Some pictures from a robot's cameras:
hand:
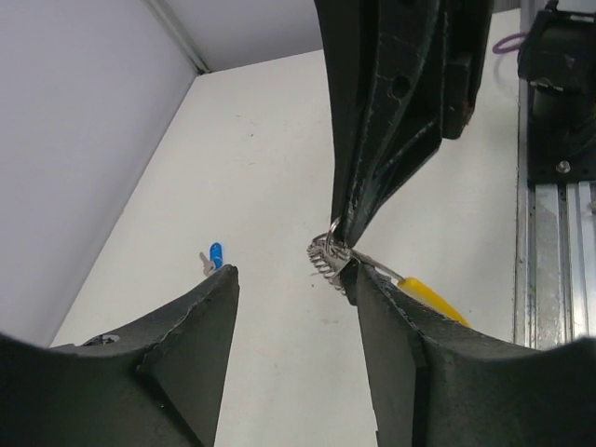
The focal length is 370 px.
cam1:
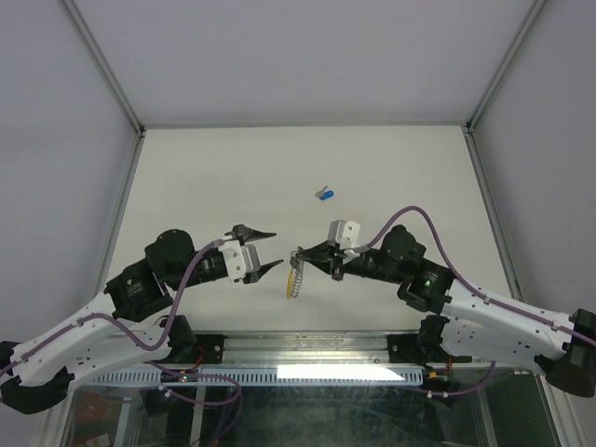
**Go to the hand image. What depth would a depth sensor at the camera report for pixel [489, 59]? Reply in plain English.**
Pixel [489, 59] sits about 0.550 metres away.

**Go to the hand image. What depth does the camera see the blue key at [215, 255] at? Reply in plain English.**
About 0.573 metres.

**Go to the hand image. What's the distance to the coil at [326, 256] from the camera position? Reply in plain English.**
0.201 metres from the camera.

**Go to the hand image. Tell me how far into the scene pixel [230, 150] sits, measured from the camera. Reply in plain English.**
Roughly 0.701 metres.

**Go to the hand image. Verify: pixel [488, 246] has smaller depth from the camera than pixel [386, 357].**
No

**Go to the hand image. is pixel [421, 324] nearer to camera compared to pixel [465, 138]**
Yes

